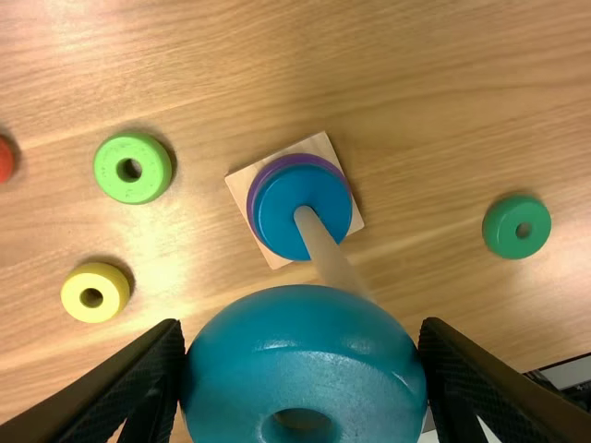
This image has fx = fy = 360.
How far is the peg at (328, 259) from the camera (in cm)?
15.1
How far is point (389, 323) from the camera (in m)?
0.083
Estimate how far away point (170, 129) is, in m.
0.271
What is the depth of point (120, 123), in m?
0.265
